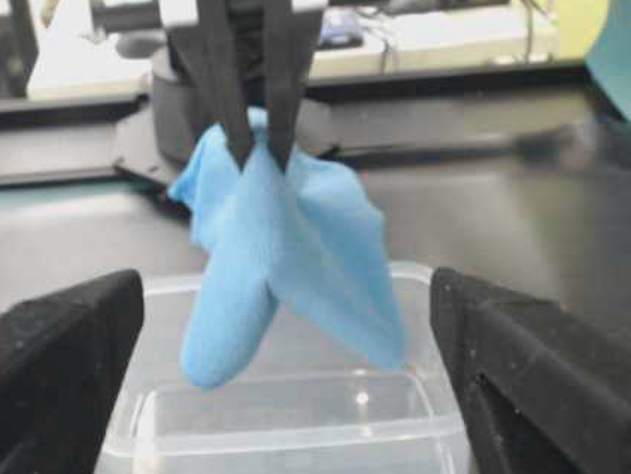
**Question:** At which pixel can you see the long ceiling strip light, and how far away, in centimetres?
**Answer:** I can't spot any long ceiling strip light.

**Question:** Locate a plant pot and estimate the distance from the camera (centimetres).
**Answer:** I can't spot any plant pot.

**Question:** Distance, the spot at pixel (531, 190) to the spot at pixel (87, 145) in centimetres? A rough figure will do. Reply in plain English.
**Answer:** roughly 38 centimeters

**Question:** Does this frame include the towel?
**Answer:** yes

